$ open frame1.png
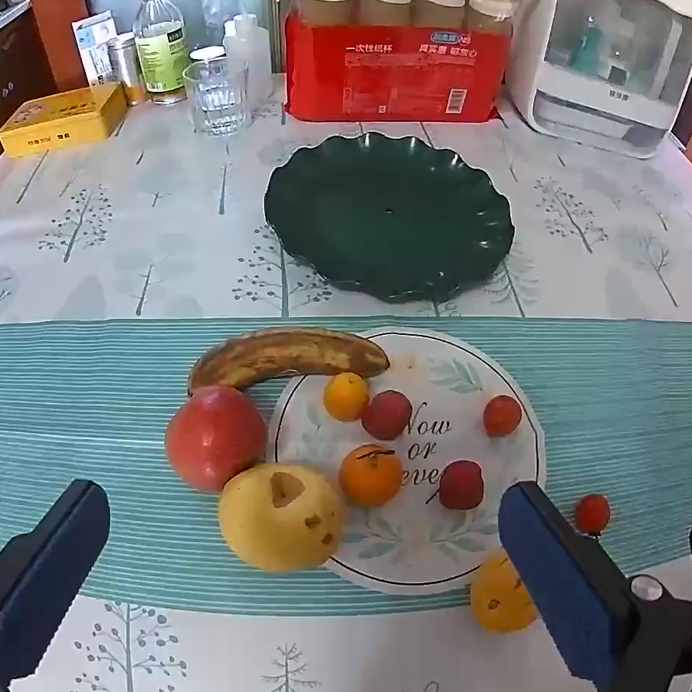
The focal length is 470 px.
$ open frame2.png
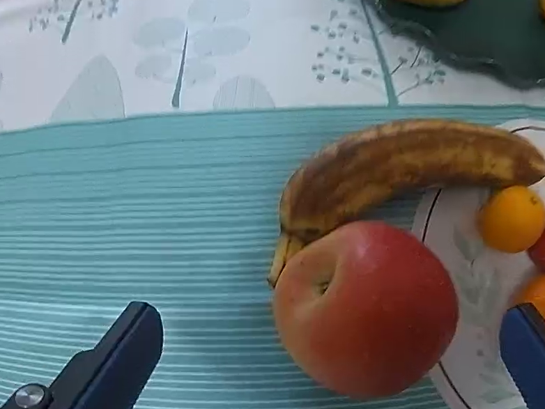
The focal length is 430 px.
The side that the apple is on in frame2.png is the right.
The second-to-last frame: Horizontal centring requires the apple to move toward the right.
